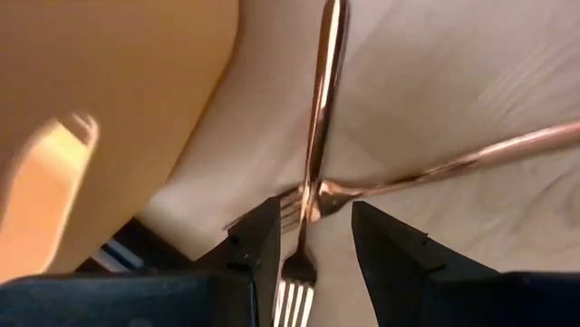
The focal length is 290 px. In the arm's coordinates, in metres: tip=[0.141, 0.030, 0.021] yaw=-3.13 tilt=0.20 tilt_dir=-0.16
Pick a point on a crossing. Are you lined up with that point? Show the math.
Crossing: at (313, 195)
Going straight down, the gripper lands at: (329, 177)
Offset right in the image ≈ -0.009 m
Offset up in the image ≈ -0.010 m
Image right, in the arm's axes = (cos(yaw), sin(yaw)) = (cos(-3.13), sin(-3.13)) = (-1.000, -0.012)
Image up, in the arm's axes = (-sin(yaw), cos(yaw)) = (0.012, -1.000)
Move = offset right × image right + offset up × image up = -0.009 × (-1.000, -0.012) + (-0.010) × (0.012, -1.000) = (0.009, 0.010) m
Target = tip + move = (0.141, 0.030) + (0.009, 0.010) = (0.150, 0.040) m
Distance to move = √(0.009² + 0.010²) = 0.013 m
Lined up (within 0.02 m)? 0.013 < 0.02, so yes
